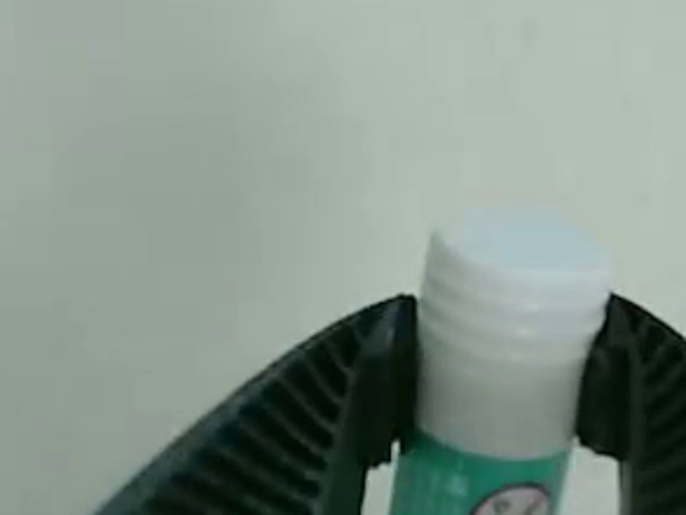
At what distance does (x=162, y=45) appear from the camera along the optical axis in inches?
13.81

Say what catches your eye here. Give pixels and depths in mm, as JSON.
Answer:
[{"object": "glue stick", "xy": [492, 471], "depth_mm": 131}]

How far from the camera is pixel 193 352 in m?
0.333

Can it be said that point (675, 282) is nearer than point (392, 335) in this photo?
No

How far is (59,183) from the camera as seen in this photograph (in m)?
0.357

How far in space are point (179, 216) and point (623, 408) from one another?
237mm

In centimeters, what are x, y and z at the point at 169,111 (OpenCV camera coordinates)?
(-5.4, -4.7, 34.7)

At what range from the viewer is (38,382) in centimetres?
34.9

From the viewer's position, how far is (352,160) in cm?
32.4

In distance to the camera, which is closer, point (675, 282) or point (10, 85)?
point (675, 282)

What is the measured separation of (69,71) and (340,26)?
0.093m

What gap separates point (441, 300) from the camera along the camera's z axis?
0.131 m

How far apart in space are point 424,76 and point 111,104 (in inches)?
4.09

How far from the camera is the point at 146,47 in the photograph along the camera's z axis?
0.352 m

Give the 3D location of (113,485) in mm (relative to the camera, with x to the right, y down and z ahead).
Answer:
(-65, 66, 335)

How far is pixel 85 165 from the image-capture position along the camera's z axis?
1.163 feet

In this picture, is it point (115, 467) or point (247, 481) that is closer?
point (247, 481)

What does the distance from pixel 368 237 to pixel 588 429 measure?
192mm
